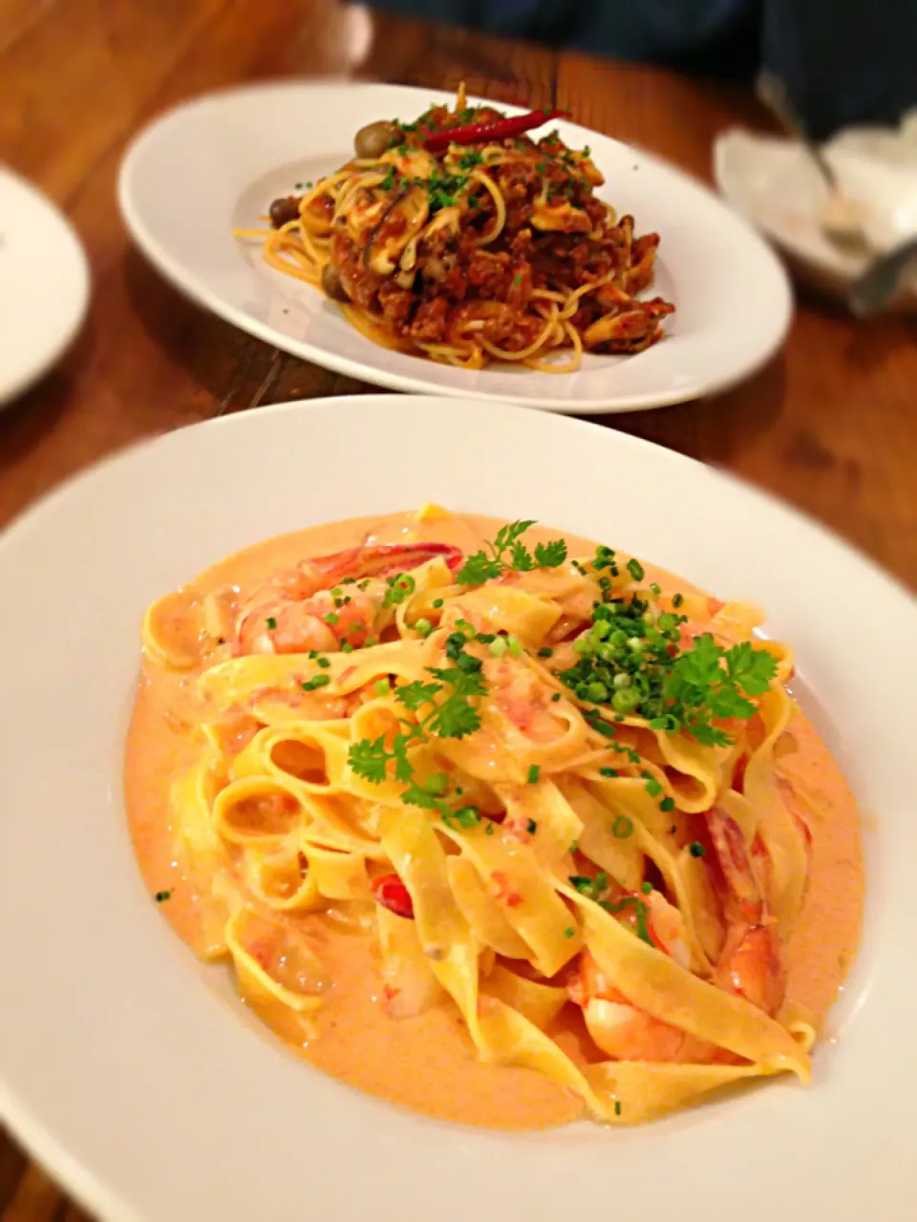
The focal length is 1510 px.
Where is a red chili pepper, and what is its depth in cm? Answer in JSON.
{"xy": [490, 130], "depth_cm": 59.7}
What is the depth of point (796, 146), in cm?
53.8
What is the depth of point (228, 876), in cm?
56.8
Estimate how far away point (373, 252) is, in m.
0.672
